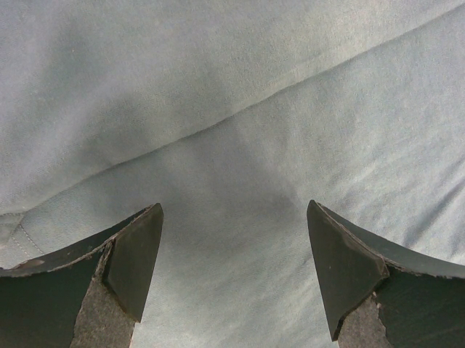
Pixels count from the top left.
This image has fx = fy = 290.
Looking at this frame, how far are the fingertips from the cloth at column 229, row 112 in millimetres? Answer in a sentence. -> That's about 51 mm.
